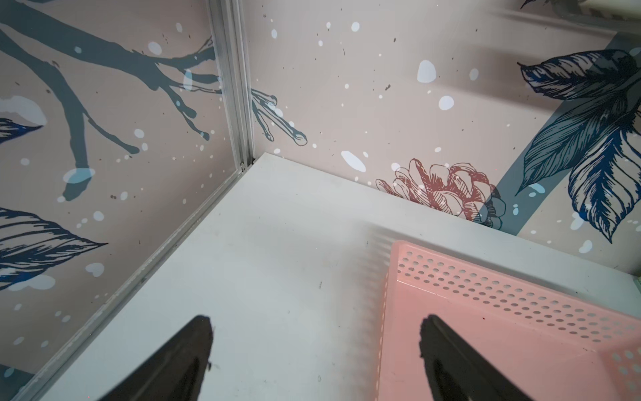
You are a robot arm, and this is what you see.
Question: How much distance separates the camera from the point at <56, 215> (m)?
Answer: I'd say 0.265 m.

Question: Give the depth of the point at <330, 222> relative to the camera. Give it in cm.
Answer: 44.0 cm from the camera.

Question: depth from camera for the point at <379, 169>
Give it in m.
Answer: Its depth is about 0.498 m.

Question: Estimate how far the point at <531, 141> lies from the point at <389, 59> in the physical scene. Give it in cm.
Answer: My estimate is 27.4 cm.

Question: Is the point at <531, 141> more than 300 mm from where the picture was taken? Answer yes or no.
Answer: yes

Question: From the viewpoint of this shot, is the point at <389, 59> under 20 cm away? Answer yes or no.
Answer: no

